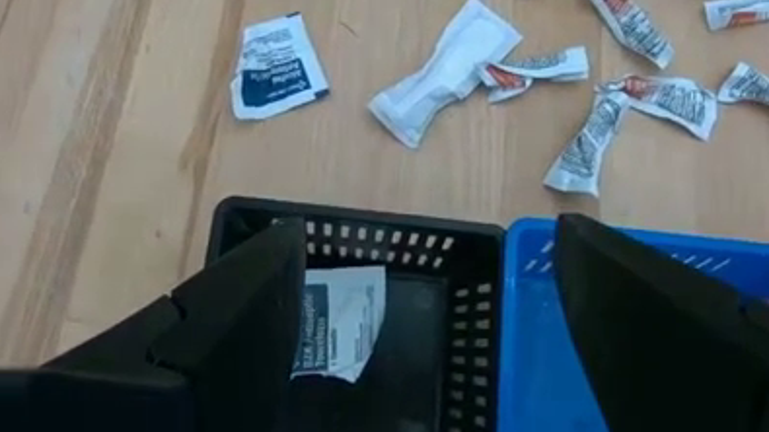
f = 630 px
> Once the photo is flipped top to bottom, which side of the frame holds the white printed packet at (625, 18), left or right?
right
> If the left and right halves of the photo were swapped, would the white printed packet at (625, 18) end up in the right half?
no
